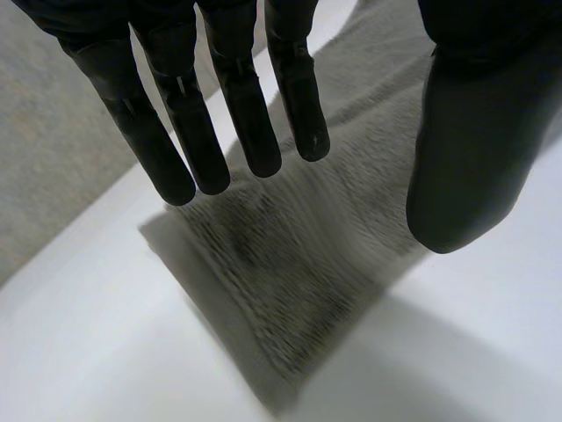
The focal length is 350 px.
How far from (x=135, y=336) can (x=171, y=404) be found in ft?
0.257

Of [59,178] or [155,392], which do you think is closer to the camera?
[155,392]

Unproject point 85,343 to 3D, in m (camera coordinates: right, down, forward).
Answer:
(-0.172, 0.113, 0.299)

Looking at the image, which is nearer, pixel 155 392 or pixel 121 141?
pixel 155 392

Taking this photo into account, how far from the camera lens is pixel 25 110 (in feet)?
1.722

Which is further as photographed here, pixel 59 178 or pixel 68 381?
pixel 59 178

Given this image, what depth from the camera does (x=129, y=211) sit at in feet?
1.528

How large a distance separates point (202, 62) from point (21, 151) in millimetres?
341

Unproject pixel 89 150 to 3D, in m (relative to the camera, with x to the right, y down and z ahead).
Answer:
(-0.330, -0.108, 0.586)

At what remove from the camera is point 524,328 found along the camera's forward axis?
0.527ft

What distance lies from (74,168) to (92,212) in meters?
0.085

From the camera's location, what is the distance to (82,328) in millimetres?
317

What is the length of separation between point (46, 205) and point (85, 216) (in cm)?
6.8

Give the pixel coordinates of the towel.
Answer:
(307, 291)

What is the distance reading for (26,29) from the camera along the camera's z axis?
0.501m

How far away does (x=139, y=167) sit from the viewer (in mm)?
604

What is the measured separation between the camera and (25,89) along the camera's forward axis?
0.518 metres

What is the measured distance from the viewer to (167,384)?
0.223 m
